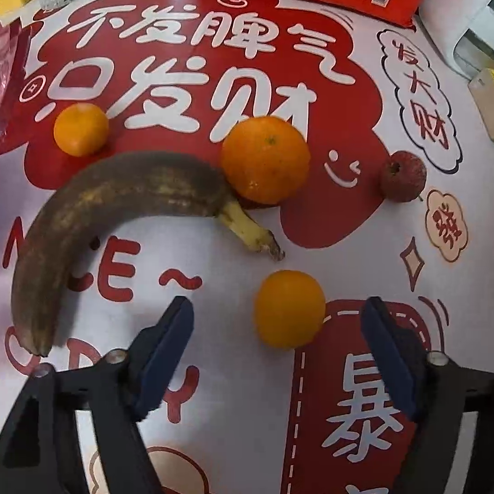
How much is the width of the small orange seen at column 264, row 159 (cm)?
roughly 4.3cm
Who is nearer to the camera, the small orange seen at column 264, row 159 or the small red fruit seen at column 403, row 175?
the small orange
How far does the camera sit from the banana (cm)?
roughly 11.2cm
